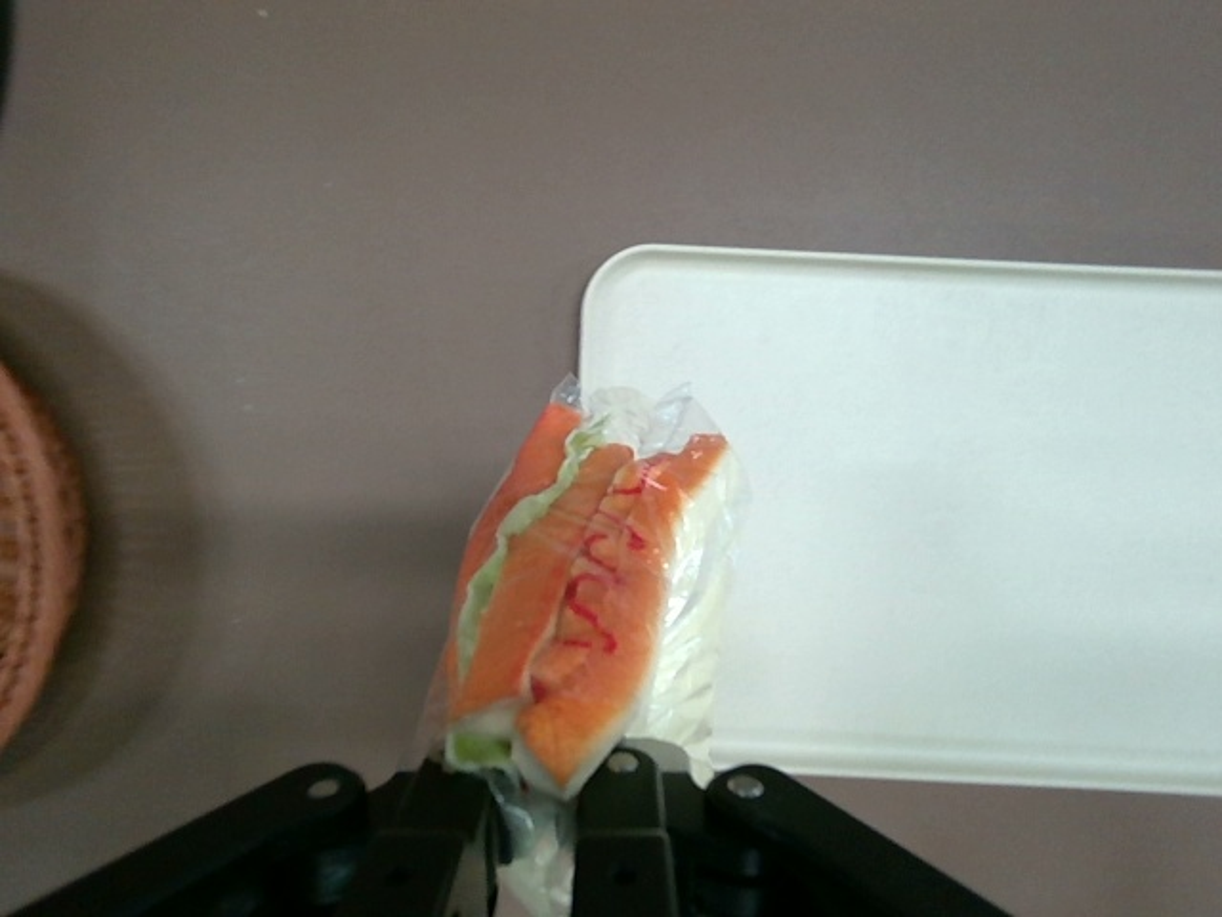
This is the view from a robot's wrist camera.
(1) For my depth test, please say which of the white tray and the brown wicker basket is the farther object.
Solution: the white tray
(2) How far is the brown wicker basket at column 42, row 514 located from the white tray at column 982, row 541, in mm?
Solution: around 450 mm
